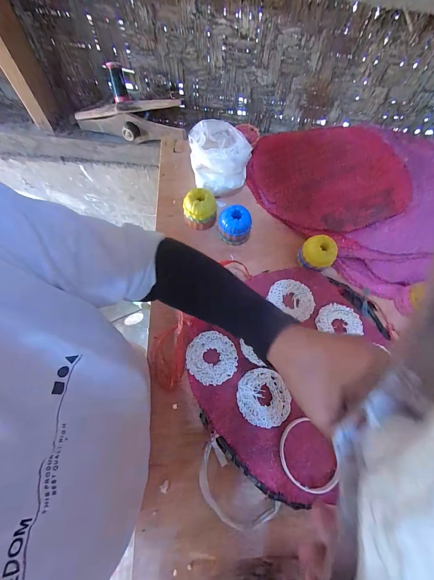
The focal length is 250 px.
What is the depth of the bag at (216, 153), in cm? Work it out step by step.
Endpoints: (215, 119), (215, 197)
Actual span ~ 15.5 cm
Span in pixels = 197 - 119 = 78 px
Distance = focal length * actual span / span in pixels = 250 * 15.5 / 78 = 49.7 cm
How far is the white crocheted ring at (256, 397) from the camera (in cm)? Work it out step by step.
Endpoints: (263, 367), (263, 428)
Actual span ~ 9.1 cm
Span in pixels = 428 - 367 = 61 px
Distance = focal length * actual span / span in pixels = 250 * 9.1 / 61 = 37.3 cm
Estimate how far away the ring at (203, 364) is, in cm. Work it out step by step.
Endpoints: (211, 330), (211, 386)
Actual span ~ 8.5 cm
Span in pixels = 386 - 330 = 56 px
Distance = focal length * actual span / span in pixels = 250 * 8.5 / 56 = 37.9 cm
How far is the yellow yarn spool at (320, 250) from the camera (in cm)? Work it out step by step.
Endpoints: (298, 252), (338, 252)
Actual span ~ 7.2 cm
Span in pixels = 338 - 298 = 40 px
Distance = focal length * actual span / span in pixels = 250 * 7.2 / 40 = 45.0 cm
